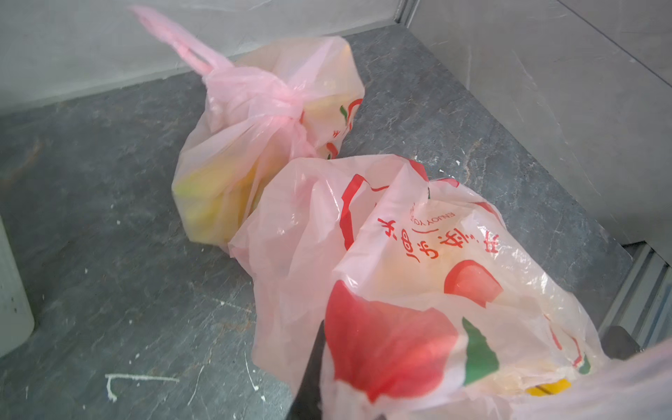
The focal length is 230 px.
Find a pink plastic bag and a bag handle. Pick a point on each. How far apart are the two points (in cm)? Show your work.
Pink plastic bag: pixel (283, 101), depth ≈ 23.4 cm
Bag handle: pixel (201, 57), depth ≈ 23.7 cm
Offset across the image ≈ 9.4 cm
Depth offset = 23.7 - 23.4 = 0.3 cm
Straight-line distance = √(offset across the image² + depth offset²) = √(9.4² + 0.3²) = 9.4 cm
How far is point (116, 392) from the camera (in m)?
0.233
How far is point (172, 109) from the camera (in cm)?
37.9
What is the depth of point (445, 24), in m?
0.598
